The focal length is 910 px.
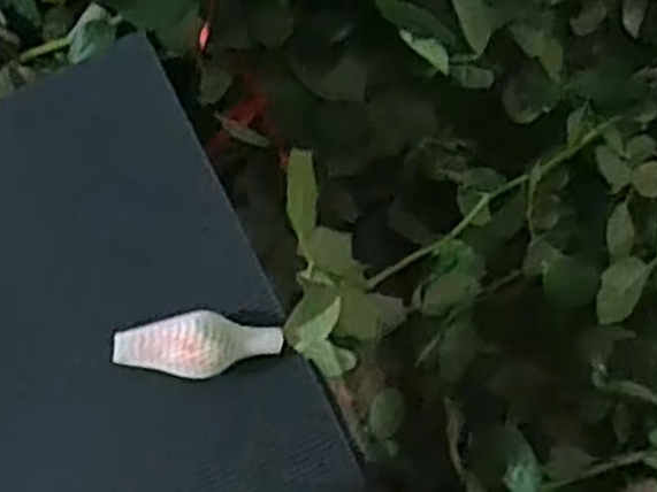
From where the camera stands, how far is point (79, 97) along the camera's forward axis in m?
0.513

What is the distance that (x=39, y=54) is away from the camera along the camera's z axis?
52.7 centimetres

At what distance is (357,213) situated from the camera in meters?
0.686

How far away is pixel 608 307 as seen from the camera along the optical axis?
0.611m

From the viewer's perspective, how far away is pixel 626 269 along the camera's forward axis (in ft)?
2.037

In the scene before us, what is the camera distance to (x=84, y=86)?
1.689 ft

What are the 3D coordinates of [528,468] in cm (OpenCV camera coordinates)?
(12.1, 13.4, 55.0)

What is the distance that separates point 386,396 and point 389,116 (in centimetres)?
20.6

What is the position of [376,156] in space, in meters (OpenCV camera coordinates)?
(0.035, -0.065, 0.661)

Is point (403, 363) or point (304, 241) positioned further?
point (403, 363)

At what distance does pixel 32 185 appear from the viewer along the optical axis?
503 millimetres

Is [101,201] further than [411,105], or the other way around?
[411,105]

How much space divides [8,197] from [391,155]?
0.278 m

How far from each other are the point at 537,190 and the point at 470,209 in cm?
6.0

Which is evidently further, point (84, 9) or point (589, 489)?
point (589, 489)

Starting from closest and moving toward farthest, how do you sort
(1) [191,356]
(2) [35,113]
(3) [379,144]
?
(1) [191,356]
(2) [35,113]
(3) [379,144]

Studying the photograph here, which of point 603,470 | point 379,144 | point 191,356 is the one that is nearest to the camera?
point 191,356

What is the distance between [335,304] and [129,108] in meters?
0.159

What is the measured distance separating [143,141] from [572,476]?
13.63 inches

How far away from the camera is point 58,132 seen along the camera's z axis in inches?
20.11

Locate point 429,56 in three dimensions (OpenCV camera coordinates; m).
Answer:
(0.069, -0.129, 0.620)

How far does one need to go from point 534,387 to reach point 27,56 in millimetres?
419

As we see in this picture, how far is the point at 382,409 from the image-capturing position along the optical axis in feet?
2.212
